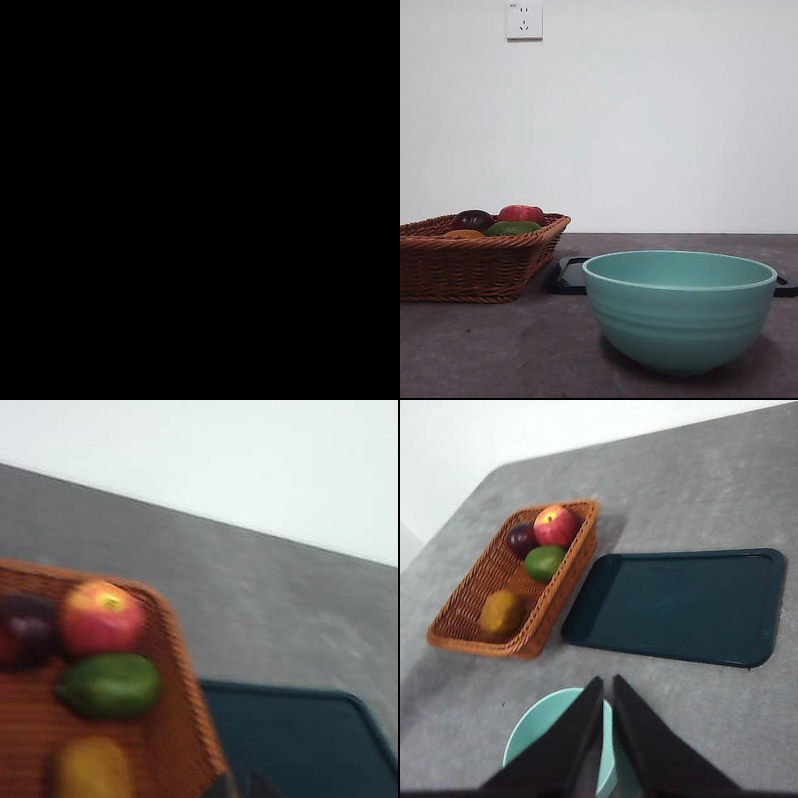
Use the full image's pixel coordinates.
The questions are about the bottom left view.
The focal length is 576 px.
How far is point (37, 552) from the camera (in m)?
0.64
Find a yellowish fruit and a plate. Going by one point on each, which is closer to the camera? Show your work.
Yellowish fruit: at (91, 787), depth ≈ 38.4 cm
Plate: at (306, 750), depth ≈ 59.3 cm
Compare the depths: 38.4 < 59.3
Closer: yellowish fruit
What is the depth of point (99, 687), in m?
0.46
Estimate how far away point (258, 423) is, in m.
0.81
